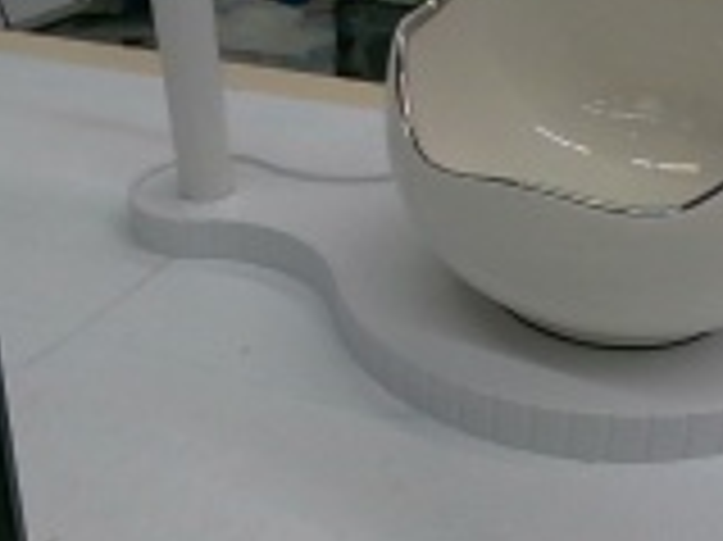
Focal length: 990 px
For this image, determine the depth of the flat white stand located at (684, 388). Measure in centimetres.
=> 25.9 centimetres
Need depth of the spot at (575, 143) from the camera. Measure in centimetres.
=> 31.8 centimetres
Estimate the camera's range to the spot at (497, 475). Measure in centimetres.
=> 25.2 centimetres
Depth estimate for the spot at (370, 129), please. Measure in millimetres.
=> 448 millimetres
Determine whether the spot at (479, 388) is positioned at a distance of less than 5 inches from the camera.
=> No
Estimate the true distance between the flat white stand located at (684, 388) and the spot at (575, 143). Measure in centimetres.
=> 9.4 centimetres
